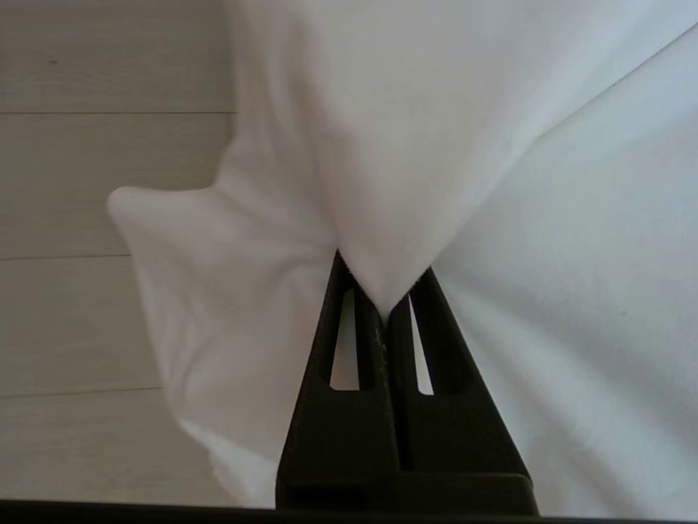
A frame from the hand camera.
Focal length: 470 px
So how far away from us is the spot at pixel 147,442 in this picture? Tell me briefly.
Estimated at 711 millimetres.
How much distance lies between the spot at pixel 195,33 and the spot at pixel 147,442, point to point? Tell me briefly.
roughly 608 millimetres
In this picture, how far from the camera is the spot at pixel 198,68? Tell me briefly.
Estimated at 661 millimetres.
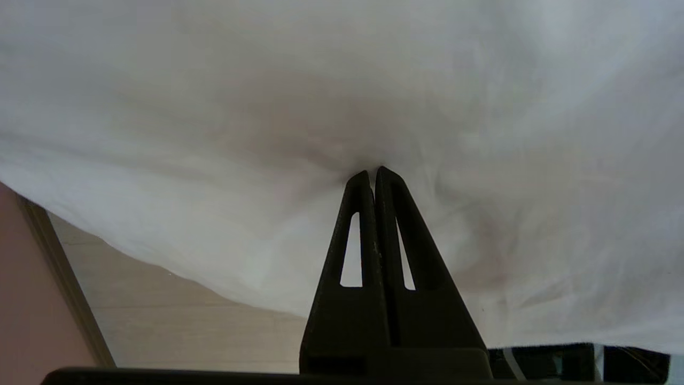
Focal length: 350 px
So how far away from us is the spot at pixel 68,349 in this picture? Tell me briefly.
Estimated at 873 millimetres.
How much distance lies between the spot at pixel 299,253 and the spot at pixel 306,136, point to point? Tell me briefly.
roughly 58 millimetres
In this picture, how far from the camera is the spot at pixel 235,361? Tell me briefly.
Estimated at 1046 millimetres.
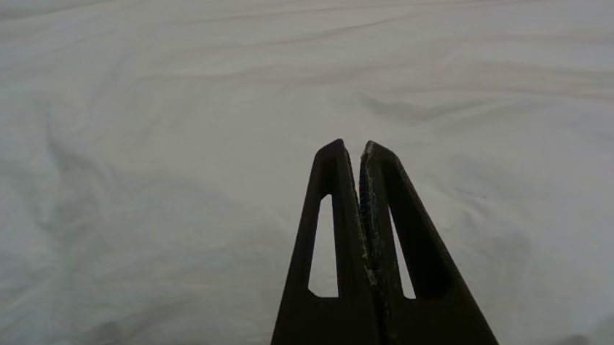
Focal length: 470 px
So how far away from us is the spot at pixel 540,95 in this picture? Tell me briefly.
Estimated at 353 millimetres.
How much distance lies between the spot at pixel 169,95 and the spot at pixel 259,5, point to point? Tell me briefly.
roughly 161 millimetres
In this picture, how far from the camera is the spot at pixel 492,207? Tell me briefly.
Estimated at 309 millimetres.
